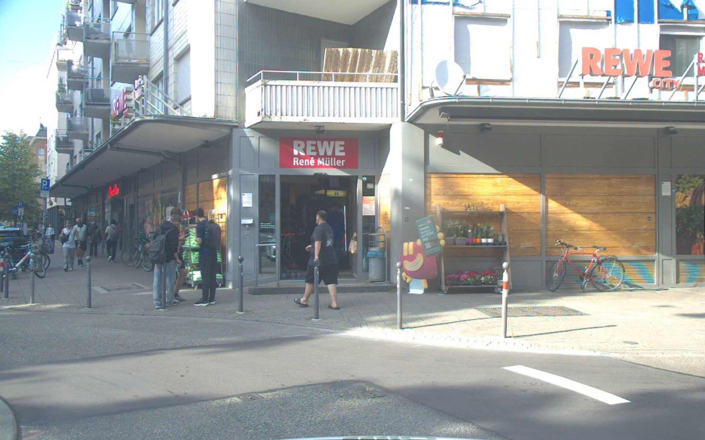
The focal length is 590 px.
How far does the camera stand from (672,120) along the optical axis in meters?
11.7

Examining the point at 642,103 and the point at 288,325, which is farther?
the point at 642,103

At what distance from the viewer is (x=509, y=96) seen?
13.1 m

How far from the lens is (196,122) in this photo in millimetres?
12933

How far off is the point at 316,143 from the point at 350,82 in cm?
160

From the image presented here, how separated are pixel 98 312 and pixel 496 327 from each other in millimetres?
6995

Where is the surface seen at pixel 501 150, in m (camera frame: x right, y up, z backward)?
(3.15, 1.38, -12.99)

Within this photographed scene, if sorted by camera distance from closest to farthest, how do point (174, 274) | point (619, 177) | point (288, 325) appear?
point (288, 325)
point (174, 274)
point (619, 177)

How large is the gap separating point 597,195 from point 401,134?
15.2 ft

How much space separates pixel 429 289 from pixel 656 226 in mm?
5384

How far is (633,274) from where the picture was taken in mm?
13322

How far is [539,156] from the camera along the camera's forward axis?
42.9ft

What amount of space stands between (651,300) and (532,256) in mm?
2636

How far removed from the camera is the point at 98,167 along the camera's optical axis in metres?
21.9

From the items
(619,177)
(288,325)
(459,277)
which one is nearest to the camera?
(288,325)

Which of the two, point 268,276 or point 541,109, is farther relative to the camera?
point 268,276

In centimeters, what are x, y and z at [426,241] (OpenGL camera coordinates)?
(143, -51, -1241)

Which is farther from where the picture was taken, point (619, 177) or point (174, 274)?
point (619, 177)

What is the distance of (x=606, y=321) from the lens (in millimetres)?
8936

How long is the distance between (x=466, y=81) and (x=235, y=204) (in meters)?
5.71

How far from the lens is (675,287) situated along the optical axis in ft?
43.4

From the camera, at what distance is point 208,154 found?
49.3 ft

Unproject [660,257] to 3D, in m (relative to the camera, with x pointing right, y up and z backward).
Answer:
(6.82, -0.89, -13.36)
